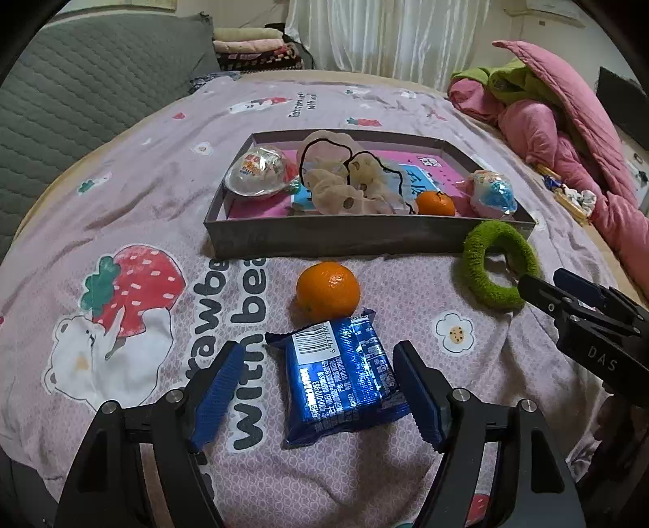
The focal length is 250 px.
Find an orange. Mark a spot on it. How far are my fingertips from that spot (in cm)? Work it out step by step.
Where the fingertips would meet: at (320, 343), depth ≈ 13.1 cm
Orange: at (327, 290), depth ≈ 13.8 cm
Forward = object depth − fingertip depth = 13.8 − 13.1 = 0.7 cm
Right of the fingertips ≈ 0.4 cm
Down from the fingertips ≈ -2.8 cm
Distance = √(forward² + right² + down²) = √(0.7² + 0.4² + (-2.8)²) = 2.9 cm
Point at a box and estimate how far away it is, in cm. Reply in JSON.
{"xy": [305, 235], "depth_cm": 17.3}
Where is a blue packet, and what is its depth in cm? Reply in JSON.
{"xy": [343, 386], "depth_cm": 10.9}
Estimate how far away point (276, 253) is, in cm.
18.2
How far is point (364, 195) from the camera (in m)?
0.20
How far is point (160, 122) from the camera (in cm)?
45.4
